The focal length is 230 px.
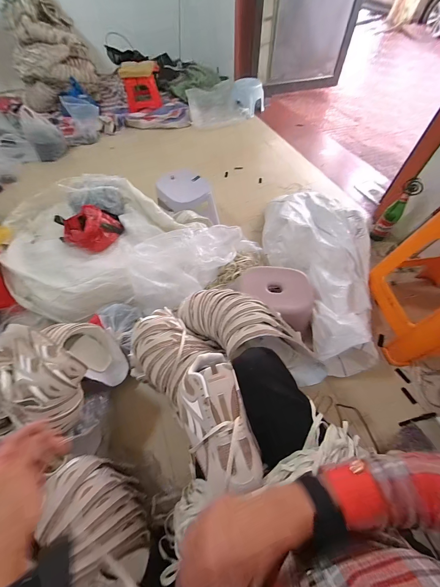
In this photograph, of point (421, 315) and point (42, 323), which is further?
point (421, 315)

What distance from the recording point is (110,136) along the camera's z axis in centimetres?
201.1

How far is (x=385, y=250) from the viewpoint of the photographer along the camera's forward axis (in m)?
1.160

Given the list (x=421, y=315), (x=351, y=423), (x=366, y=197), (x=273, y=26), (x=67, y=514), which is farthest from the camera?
(x=273, y=26)

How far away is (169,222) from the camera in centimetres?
102.8

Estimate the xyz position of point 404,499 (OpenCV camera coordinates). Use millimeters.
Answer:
(202, 225, 248)

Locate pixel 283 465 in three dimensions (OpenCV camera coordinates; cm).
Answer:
(10.5, 28.7, 37.9)

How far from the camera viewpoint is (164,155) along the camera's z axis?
6.432ft

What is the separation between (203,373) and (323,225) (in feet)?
2.870

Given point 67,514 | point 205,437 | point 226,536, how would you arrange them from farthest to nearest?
point 67,514 > point 205,437 > point 226,536

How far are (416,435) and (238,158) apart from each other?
6.505 ft

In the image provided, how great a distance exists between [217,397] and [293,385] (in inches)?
7.25

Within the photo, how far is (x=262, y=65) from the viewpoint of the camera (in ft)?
6.657

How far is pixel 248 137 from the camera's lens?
72.24 inches

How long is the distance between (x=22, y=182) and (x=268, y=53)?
2311 millimetres

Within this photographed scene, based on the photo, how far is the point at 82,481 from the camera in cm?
51.7

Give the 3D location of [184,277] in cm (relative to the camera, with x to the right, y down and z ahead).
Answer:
(-12.9, -5.8, 83.5)

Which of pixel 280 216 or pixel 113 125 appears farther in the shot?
pixel 113 125

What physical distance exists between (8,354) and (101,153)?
75.75 inches

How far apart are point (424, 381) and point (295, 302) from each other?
0.568 meters

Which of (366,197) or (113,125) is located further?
(113,125)

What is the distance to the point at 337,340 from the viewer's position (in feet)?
2.461

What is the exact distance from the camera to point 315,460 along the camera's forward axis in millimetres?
372
